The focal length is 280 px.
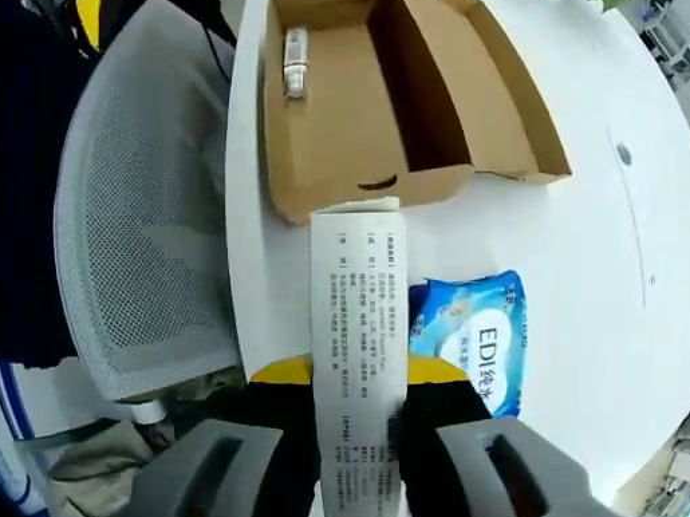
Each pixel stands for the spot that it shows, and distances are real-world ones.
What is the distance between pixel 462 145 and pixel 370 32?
9.91 inches

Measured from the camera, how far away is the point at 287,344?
27.2cm

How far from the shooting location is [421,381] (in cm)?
8.3

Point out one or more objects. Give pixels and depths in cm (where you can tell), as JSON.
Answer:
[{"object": "wipes pack", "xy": [484, 338], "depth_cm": 22.7}, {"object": "table", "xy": [598, 265], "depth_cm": 25.8}, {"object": "mesh chair", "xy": [149, 210]}, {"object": "open shoe box", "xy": [397, 90], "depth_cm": 28.6}, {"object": "white carton", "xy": [359, 371], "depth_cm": 7.7}]

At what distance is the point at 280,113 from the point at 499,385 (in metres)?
0.347

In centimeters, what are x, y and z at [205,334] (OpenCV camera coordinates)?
(-13.9, 7.8, 25.2)

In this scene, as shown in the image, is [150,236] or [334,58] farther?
[334,58]

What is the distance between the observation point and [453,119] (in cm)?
20.1

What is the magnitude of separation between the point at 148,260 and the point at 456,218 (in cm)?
30.8

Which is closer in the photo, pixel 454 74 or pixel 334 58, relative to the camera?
pixel 454 74

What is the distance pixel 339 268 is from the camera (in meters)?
0.079

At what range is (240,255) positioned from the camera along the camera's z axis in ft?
0.929

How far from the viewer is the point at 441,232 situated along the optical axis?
274 mm

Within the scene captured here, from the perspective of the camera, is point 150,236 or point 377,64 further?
point 377,64

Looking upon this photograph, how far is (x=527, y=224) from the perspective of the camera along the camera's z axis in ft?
0.881

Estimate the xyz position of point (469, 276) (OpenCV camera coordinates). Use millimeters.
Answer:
(126, 20, 268)

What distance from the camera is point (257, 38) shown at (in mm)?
312

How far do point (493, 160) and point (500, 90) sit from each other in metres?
0.140
